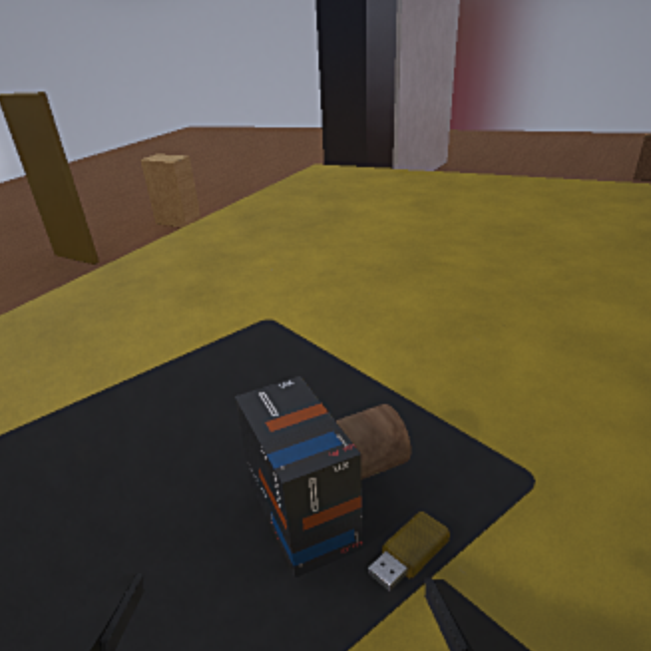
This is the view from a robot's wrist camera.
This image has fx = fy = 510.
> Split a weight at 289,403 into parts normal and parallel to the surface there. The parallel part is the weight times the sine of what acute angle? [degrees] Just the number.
0
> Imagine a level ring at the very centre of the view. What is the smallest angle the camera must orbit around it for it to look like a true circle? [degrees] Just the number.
60
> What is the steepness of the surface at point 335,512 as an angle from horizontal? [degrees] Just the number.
90
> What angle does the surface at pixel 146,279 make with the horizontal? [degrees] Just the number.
0
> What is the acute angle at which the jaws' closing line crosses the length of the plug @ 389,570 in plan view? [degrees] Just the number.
42
